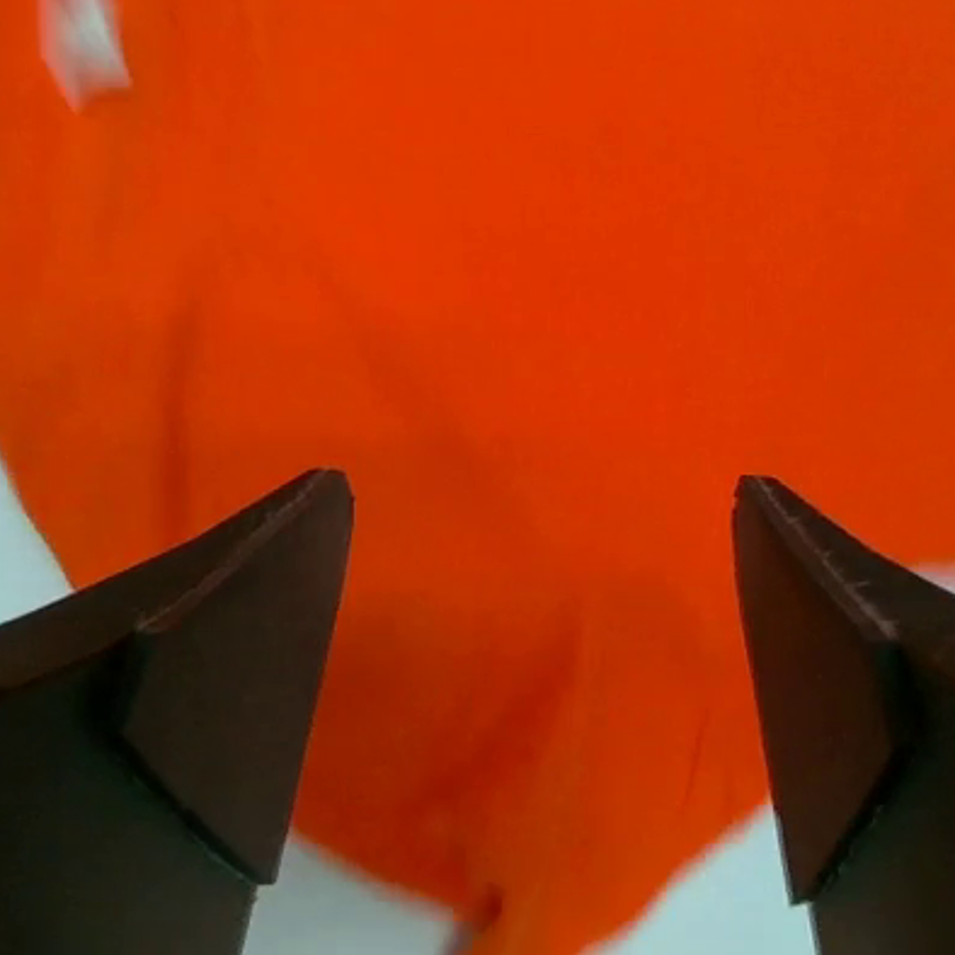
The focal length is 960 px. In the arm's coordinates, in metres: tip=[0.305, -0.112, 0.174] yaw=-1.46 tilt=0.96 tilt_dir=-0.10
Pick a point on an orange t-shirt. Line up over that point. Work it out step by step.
Orange t-shirt: at (570, 161)
Going straight down, the gripper lands at: (409, 460)
Offset right in the picture ≈ 0.053 m
Offset up in the picture ≈ 0.101 m
Picture right, in the arm's axes = (cos(yaw), sin(yaw)) = (cos(-1.46), sin(-1.46)) = (0.111, -0.994)
Picture up, in the arm's axes = (-sin(yaw), cos(yaw)) = (0.994, 0.111)
Move = offset right · picture right + offset up · picture up = 0.053 · (0.111, -0.994) + 0.101 · (0.994, 0.111) = (0.106, -0.041) m
Goal = tip + move = (0.305, -0.112) + (0.106, -0.041) = (0.411, -0.153) m
Distance to move = √(0.106² + (-0.041)²) = 0.114 m
Lined up to begin with (within 0.02 m)? 0.114 ≥ 0.02, so no
